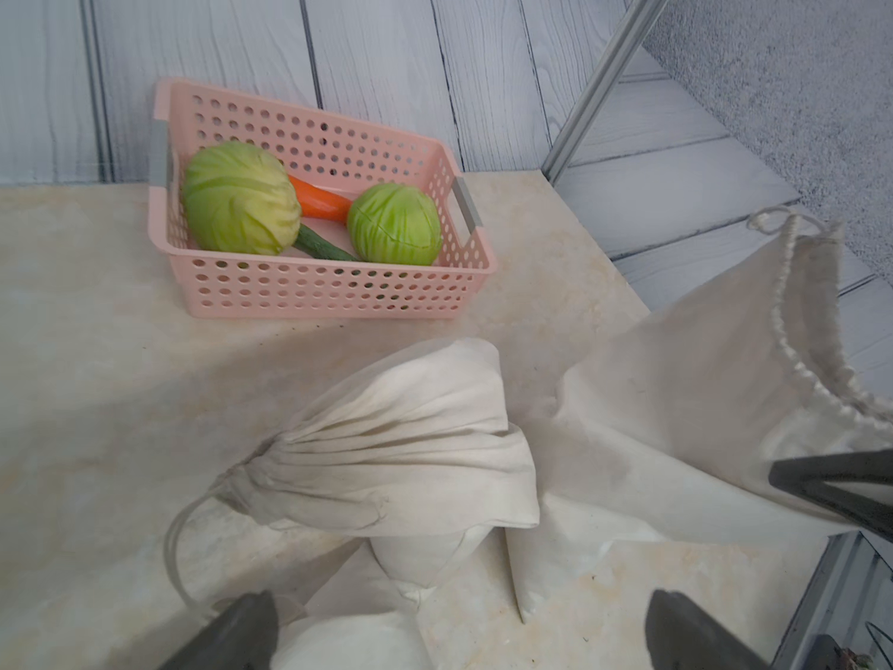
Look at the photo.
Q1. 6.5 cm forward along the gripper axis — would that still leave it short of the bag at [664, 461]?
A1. yes

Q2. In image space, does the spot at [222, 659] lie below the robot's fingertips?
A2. yes

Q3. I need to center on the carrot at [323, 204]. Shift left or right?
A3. left

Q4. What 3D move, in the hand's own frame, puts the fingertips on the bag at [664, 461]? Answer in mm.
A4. 121 mm right, 53 mm down and 118 mm forward

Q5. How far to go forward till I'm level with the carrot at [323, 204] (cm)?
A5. roughly 40.3 cm

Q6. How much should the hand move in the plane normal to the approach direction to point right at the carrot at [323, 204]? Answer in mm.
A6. 136 mm left and 50 mm up

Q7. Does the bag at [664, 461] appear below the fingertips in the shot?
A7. no

